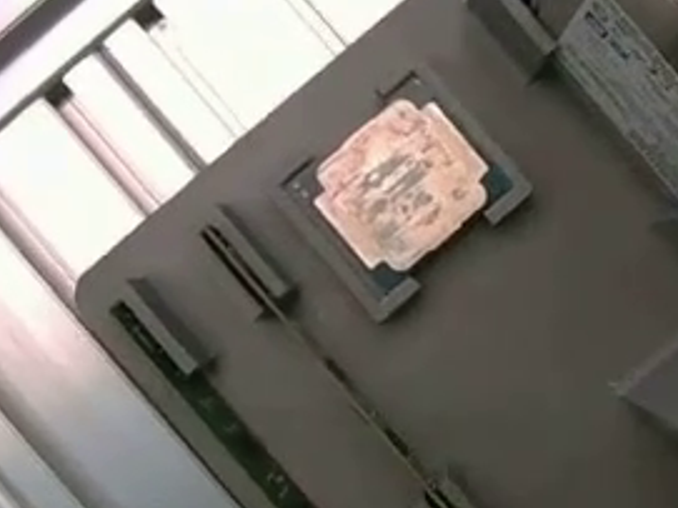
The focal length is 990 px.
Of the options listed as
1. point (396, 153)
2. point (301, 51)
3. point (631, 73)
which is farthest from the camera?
point (301, 51)

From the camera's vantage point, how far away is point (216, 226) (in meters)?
0.302

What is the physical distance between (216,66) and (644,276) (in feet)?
0.517

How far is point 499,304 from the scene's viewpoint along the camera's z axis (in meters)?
0.316

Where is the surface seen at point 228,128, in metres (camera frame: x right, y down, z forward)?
(-0.036, -0.042, 0.334)

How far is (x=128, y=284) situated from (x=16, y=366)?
0.204ft

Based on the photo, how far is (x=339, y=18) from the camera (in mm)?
330

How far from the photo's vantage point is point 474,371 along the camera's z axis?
0.317 meters

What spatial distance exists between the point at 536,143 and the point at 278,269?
0.093 meters

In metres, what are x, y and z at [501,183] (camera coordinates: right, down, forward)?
(0.051, -0.022, 0.307)

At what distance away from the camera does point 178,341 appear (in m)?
0.305

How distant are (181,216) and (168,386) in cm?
5.6

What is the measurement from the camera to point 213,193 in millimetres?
326

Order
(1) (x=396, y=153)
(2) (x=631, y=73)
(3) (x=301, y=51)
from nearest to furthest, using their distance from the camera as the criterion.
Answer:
(2) (x=631, y=73) < (1) (x=396, y=153) < (3) (x=301, y=51)

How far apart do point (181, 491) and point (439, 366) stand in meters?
0.096

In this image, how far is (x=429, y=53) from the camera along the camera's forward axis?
1.052ft

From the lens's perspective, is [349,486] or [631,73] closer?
[631,73]

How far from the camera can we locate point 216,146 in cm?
33.3

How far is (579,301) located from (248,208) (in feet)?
0.365

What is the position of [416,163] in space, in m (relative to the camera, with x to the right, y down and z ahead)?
(0.025, -0.028, 0.307)

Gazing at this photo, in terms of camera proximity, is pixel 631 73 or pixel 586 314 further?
pixel 586 314

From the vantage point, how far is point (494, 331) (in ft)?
1.038

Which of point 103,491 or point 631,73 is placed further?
point 103,491
